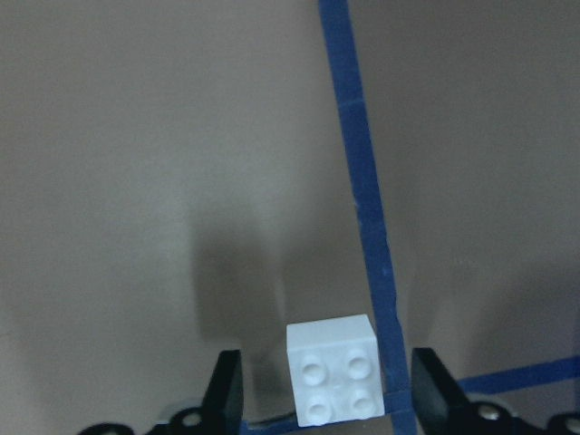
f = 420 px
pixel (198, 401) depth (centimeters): 17.3
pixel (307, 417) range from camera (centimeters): 15.1
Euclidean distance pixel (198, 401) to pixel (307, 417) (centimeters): 5.0
